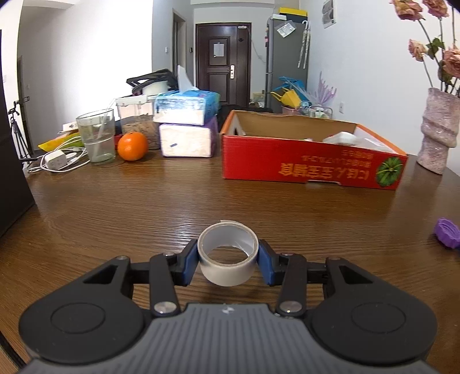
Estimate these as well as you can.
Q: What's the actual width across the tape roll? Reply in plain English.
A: It measures about 38 millimetres.
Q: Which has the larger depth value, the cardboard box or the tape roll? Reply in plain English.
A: Probably the cardboard box.
